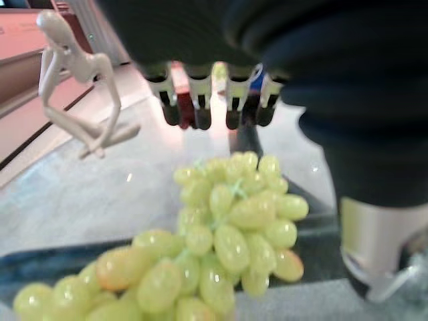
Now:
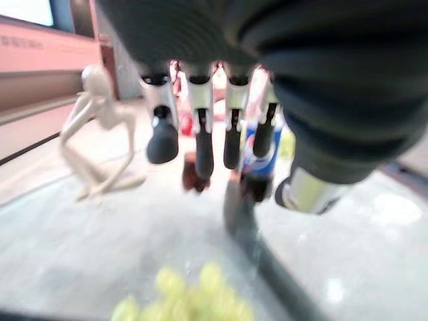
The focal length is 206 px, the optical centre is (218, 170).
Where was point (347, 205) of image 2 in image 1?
hidden
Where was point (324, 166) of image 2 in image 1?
on the gripper
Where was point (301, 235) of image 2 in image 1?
hidden
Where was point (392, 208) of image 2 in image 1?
hidden
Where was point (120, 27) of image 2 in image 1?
on the gripper
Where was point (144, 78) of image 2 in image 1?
on the gripper
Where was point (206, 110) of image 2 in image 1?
on the gripper
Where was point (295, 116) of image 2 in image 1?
on the gripper
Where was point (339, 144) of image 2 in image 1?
on the gripper
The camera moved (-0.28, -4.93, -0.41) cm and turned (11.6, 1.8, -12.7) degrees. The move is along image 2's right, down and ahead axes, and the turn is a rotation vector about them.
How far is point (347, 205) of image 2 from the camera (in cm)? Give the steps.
Same point in image 1: hidden, so can't triangulate
Depth by eye ≈ 38.2 cm
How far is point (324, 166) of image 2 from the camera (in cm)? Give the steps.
Same point in image 1: it moves with the camera, so can't triangulate
Depth by eye ≈ 6.5 cm
